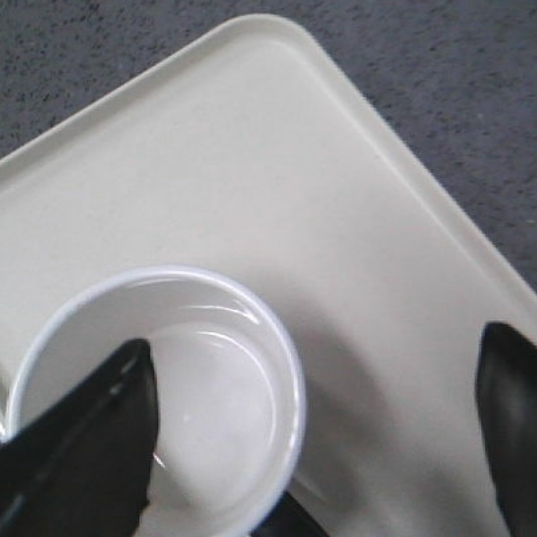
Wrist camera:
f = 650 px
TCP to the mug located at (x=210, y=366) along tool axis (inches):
6.0
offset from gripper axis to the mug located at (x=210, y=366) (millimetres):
left 50 / down 103
